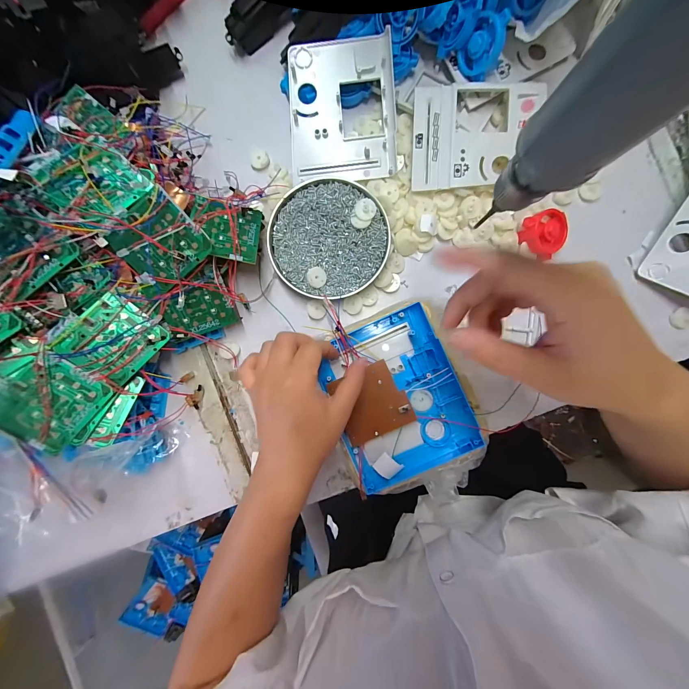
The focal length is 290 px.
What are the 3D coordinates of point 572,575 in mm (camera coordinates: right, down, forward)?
(163, 165, 209)

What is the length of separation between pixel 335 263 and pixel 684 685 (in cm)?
38.1

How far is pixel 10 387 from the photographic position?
0.253m

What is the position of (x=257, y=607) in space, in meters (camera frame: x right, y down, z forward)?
(-0.078, 0.238, 0.264)

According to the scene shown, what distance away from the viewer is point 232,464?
0.341m

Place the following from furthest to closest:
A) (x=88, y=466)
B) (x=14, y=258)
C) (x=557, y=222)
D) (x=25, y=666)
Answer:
(x=25, y=666)
(x=557, y=222)
(x=88, y=466)
(x=14, y=258)

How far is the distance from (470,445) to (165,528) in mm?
359

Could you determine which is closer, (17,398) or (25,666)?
(17,398)

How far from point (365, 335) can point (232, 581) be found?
0.254 meters

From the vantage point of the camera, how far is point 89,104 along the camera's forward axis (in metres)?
0.298

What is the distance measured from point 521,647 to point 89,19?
2.115 feet

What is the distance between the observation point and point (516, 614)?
7.66 inches

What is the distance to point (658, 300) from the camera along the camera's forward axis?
0.340 m

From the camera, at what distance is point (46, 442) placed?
0.258 metres

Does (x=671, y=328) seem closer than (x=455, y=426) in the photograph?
No

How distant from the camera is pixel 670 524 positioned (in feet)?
0.735

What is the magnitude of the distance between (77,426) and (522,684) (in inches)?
14.87

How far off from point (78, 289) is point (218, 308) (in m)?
0.123

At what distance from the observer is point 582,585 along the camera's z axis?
20.1cm

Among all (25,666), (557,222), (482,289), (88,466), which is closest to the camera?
(482,289)

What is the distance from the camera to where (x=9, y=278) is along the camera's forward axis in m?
0.247

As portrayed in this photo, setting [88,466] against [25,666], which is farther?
[25,666]

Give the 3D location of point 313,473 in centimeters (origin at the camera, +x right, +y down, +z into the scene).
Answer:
(-2.6, 10.8, 24.5)
